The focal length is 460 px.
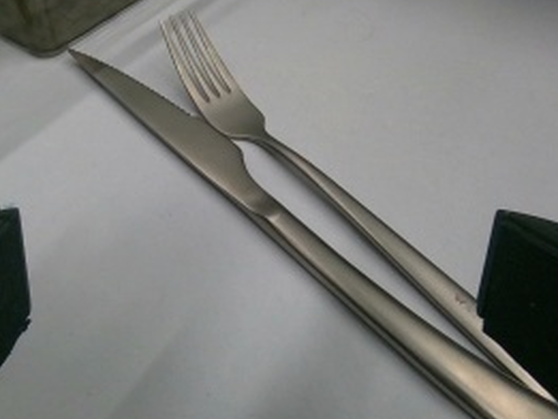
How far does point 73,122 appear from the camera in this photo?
182 millimetres

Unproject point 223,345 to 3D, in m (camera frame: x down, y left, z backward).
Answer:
(0.041, 0.017, -0.139)

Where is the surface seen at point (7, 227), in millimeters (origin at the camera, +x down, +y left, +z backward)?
(3, 47, -74)

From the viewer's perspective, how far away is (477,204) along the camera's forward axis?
0.19m

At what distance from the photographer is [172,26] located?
0.23 meters

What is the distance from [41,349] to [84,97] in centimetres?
11.3

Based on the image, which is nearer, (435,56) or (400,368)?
(400,368)

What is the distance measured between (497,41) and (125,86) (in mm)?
206

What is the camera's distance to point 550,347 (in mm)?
81

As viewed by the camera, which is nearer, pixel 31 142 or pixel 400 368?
pixel 400 368

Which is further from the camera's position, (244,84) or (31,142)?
(244,84)

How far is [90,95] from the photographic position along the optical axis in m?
0.19

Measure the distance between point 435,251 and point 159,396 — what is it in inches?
4.22

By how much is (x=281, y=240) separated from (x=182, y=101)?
8.3 centimetres

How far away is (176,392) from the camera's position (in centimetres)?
12.8

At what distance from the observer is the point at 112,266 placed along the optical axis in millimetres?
147

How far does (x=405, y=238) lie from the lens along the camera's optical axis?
0.18 metres

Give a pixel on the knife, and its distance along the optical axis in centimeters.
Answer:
(261,199), 17.0 centimeters
